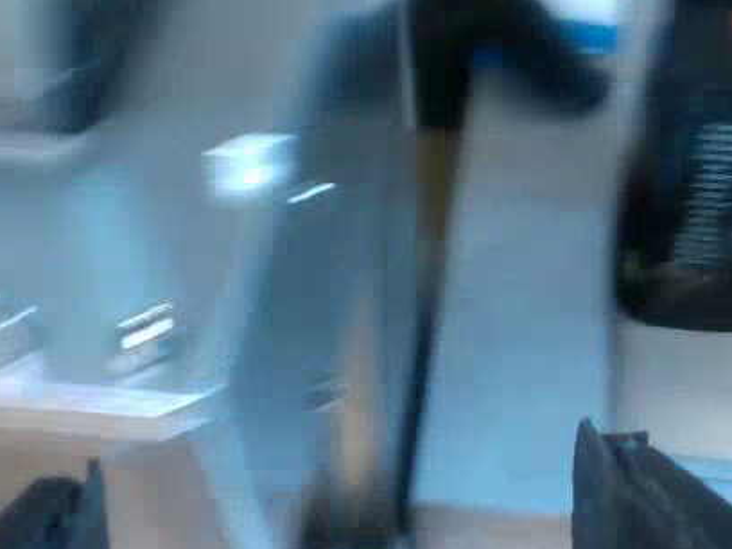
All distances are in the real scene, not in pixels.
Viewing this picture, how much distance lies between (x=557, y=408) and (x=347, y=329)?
13.3cm

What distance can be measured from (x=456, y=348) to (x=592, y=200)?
115mm

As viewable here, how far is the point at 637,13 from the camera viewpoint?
652 mm

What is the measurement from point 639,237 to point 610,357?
0.093m

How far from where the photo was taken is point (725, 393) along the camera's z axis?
56.4cm

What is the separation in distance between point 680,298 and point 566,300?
3.87 inches

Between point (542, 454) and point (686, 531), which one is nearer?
point (686, 531)

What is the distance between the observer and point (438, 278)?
524 mm

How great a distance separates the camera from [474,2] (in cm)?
62.5

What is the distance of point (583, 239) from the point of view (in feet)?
1.748

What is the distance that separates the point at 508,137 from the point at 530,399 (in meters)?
0.166

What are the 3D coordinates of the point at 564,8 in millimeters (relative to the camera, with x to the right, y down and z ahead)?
(116, -156, 659)

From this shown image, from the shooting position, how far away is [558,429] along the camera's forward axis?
1.520 ft

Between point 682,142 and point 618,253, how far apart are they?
61mm

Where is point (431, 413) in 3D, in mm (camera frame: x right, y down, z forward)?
(28, 60, 471)

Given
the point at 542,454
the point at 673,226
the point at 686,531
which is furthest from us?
the point at 673,226

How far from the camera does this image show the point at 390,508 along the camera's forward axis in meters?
0.440

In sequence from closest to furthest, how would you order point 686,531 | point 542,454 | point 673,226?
point 686,531, point 542,454, point 673,226

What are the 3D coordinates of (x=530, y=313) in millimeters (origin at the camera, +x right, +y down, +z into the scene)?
(75, 18, 505)

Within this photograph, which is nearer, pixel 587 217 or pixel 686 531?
pixel 686 531

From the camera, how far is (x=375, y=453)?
16.63 inches

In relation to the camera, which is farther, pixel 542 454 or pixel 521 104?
pixel 521 104

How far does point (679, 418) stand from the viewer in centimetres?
55.5
